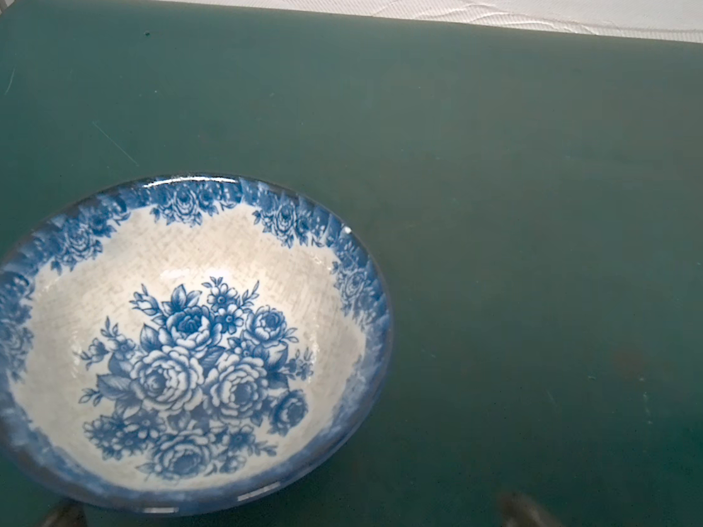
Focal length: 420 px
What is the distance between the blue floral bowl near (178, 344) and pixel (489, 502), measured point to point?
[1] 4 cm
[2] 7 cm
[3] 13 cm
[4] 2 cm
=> [3] 13 cm
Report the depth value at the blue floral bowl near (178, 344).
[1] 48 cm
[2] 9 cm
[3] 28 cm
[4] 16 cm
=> [4] 16 cm
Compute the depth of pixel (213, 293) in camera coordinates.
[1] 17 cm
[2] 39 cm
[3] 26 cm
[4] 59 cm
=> [1] 17 cm
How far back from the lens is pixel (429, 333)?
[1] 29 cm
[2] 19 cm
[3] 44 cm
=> [2] 19 cm
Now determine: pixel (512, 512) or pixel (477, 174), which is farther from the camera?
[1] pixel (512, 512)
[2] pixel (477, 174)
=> [2] pixel (477, 174)
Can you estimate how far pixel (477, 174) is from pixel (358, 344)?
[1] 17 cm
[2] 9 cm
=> [1] 17 cm
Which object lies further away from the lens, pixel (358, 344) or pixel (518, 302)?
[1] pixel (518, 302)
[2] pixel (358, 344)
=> [1] pixel (518, 302)
